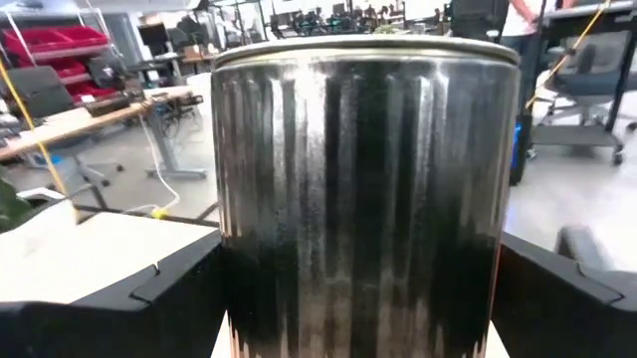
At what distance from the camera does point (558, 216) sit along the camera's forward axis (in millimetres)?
1781

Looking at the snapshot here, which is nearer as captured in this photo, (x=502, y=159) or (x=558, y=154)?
(x=502, y=159)

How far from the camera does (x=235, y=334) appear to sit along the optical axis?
8.2 cm

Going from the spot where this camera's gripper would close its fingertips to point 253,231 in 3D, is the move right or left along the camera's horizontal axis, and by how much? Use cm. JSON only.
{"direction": "left", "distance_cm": 2.5}

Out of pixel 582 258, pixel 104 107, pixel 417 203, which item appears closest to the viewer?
pixel 417 203

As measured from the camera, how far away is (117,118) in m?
2.144

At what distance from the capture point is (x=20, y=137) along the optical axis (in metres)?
1.849

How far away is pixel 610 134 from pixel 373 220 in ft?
10.295

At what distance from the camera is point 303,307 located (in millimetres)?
68

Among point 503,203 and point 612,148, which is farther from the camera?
point 612,148

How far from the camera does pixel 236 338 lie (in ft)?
0.269

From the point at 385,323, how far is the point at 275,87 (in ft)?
0.174

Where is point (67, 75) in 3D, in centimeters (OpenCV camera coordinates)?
(-299.4, -125.1, 375.0)

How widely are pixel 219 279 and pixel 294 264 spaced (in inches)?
1.17

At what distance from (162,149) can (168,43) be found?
2.828m

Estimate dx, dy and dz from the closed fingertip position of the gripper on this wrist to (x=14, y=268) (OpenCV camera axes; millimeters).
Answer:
(-269, 56, 160)

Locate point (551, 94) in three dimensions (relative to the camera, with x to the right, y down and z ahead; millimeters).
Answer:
(1933, -717, 2650)

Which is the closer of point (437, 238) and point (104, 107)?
point (437, 238)

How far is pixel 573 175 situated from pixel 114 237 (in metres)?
2.624

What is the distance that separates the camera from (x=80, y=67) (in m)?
4.037

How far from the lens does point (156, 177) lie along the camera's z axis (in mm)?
3018

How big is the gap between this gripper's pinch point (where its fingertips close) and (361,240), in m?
0.046

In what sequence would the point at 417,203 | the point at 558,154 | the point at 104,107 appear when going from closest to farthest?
the point at 417,203 < the point at 104,107 < the point at 558,154

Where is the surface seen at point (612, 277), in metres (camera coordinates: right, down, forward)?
(0.060, 0.020, 0.066)

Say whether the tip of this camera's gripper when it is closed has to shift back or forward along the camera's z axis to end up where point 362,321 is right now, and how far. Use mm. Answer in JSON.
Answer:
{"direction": "back", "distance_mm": 43}

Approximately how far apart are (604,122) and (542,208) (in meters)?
1.339

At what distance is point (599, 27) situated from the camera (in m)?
1.971
